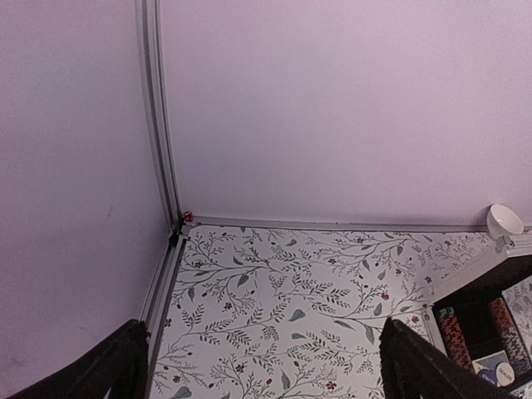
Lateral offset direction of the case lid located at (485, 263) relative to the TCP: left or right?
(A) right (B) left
(A) right
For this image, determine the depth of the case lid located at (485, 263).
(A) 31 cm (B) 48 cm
(A) 31 cm
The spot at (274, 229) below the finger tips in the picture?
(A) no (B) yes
(A) no
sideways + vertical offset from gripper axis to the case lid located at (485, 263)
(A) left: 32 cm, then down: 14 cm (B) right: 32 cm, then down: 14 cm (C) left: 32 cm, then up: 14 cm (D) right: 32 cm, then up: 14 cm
(B) right: 32 cm, then down: 14 cm
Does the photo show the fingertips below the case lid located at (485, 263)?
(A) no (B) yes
(B) yes
